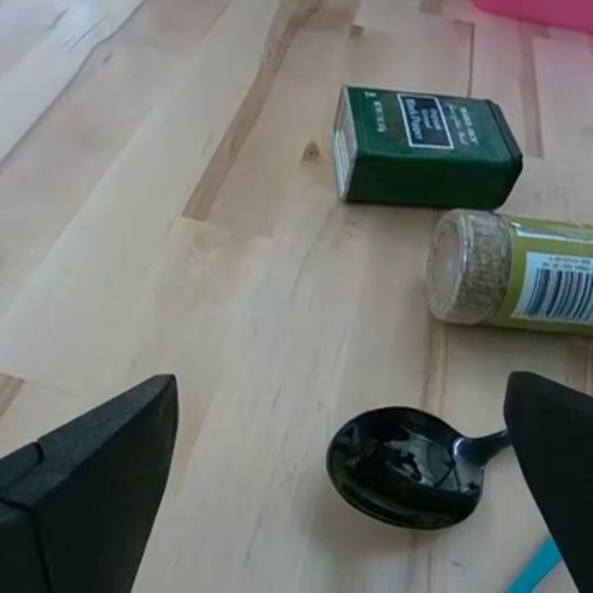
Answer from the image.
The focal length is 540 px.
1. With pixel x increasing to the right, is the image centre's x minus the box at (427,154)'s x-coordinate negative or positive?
Negative.
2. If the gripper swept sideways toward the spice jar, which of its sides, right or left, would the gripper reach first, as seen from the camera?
Left.
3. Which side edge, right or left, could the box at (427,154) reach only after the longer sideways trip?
Left.
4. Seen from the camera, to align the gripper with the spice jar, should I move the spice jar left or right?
Left.
